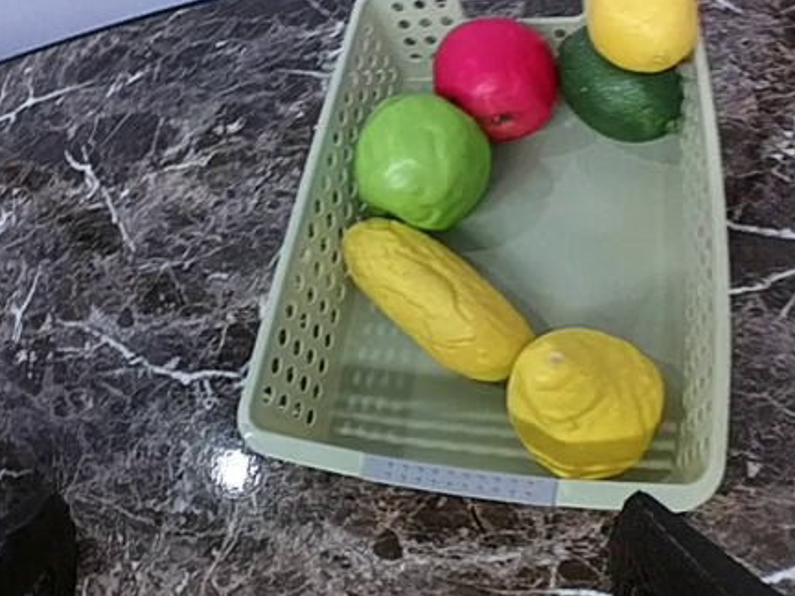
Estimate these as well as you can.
Q1. Compared with the jaws, is the yellow fruit near x=422, y=286 on the left or the right?
A1. right

Q2. The gripper tips — how far from the basket near x=593, y=230? Give it in cm.
A2. around 29.2 centimeters

Q3. What is the depth gap between the gripper fingertips and the yellow fruit near x=422, y=286, along the approach direction only? Give it in cm.
A3. around 20.7 centimeters

